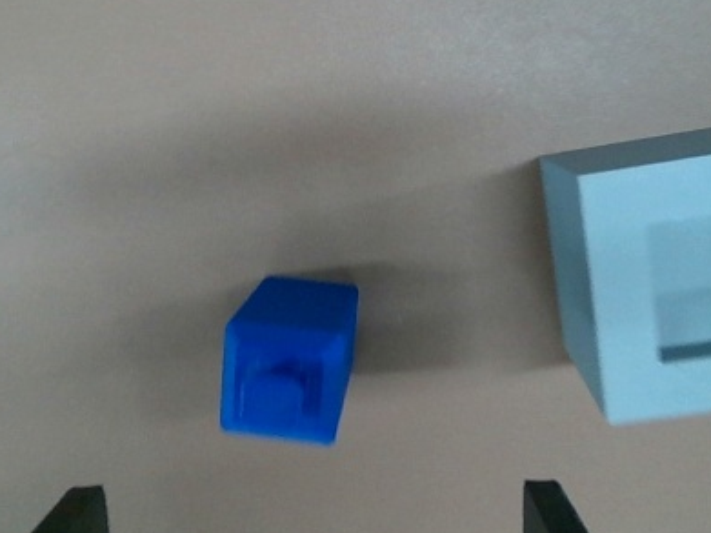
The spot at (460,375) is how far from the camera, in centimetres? Its depth is about 33.6 centimetres.
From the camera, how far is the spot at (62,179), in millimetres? Roughly 332 millimetres from the viewpoint.
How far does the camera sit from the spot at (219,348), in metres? Close to 0.345 metres.
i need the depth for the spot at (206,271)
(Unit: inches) It's about 13.3 inches away.
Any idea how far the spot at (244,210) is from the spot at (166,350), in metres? Looks like 0.081 metres.
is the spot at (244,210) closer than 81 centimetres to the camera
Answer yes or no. Yes.
